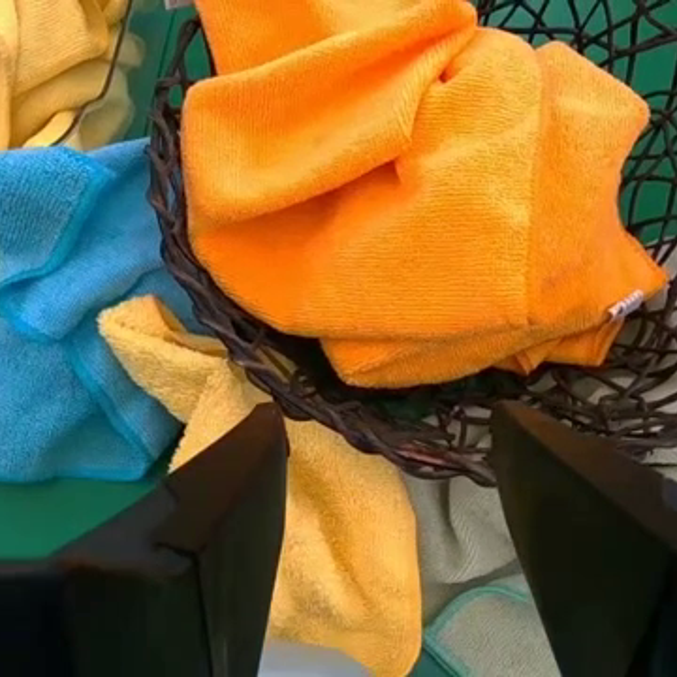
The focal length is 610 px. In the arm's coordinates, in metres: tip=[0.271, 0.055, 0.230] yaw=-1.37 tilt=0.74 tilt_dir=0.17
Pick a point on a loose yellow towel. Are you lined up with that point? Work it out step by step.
Loose yellow towel: at (330, 546)
Where the gripper would land if lowered straight down: (340, 530)
Error right in the image ~ -0.005 m
Error up in the image ~ -0.007 m
Image right, in the arm's axes = (cos(yaw), sin(yaw)) = (cos(-1.37), sin(-1.37)) = (0.199, -0.980)
Image up, in the arm's axes = (-sin(yaw), cos(yaw)) = (0.980, 0.199)
Move = error right * image right + error up * image up = -0.005 * (0.199, -0.980) + (-0.007) * (0.980, 0.199) = (-0.008, 0.004) m
New position = tip + move = (0.271, 0.055) + (-0.008, 0.004) = (0.263, 0.059) m
Length of the move = sqrt((-0.008)**2 + 0.004**2) = 0.009 m
Lined up (within 0.02 m)? 0.009 < 0.02, so yes
